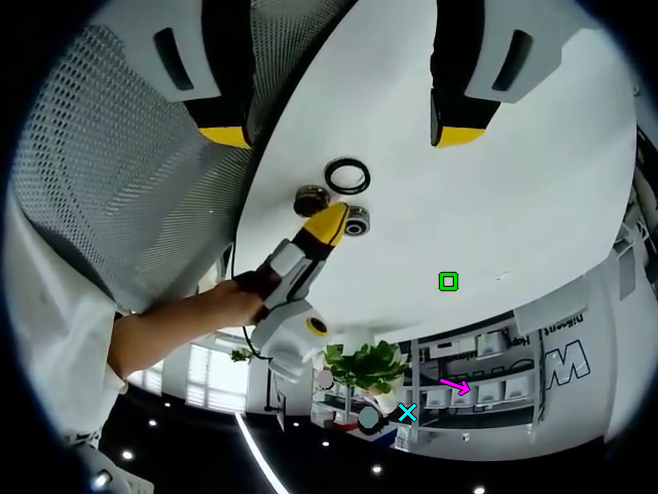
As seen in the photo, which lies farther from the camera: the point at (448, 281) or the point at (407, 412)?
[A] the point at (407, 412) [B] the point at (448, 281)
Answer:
A
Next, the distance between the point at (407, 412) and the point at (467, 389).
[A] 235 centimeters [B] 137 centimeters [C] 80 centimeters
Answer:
B
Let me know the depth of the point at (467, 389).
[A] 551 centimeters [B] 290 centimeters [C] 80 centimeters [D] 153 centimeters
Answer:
D
